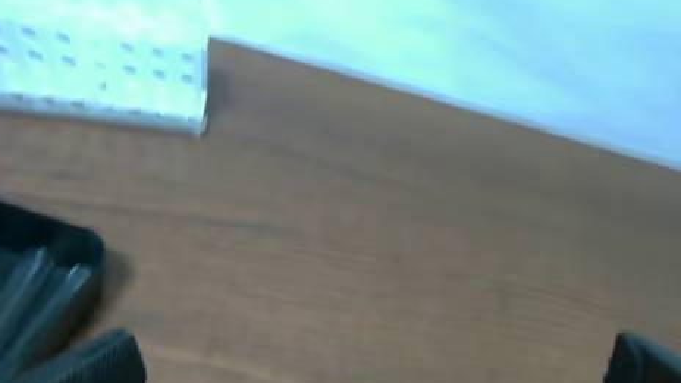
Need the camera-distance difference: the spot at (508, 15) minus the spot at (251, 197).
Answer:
The spot at (508, 15) sits 9.3cm further back.
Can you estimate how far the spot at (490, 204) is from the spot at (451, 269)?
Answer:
10.6cm
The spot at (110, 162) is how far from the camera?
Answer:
It's roughly 41.3cm from the lens.
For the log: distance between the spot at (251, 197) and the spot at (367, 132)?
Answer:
They're about 16.0cm apart.
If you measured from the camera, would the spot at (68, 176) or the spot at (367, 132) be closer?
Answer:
Should be the spot at (68, 176).
